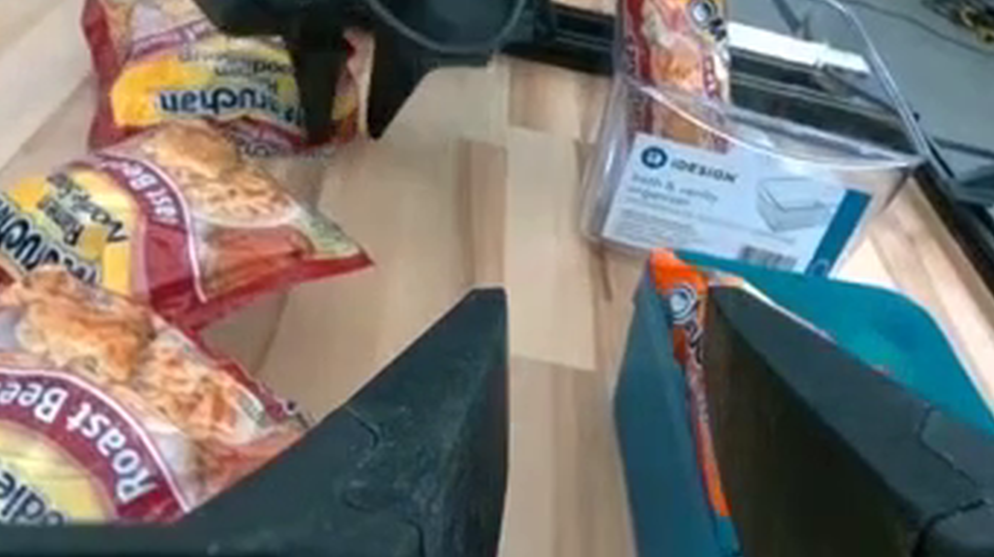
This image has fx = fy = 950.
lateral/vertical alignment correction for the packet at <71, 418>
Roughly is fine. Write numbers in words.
Left thirteen centimetres; down ten centimetres
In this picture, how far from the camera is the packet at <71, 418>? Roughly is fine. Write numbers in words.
Twenty-five centimetres
